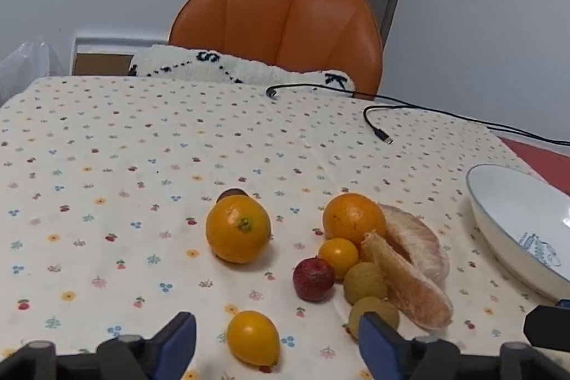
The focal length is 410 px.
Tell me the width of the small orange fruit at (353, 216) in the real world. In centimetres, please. 4.1 cm
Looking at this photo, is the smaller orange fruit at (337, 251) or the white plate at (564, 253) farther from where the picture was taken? The white plate
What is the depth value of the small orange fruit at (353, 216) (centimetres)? 26.0 cm
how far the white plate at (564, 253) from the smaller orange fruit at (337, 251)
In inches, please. 10.8 in
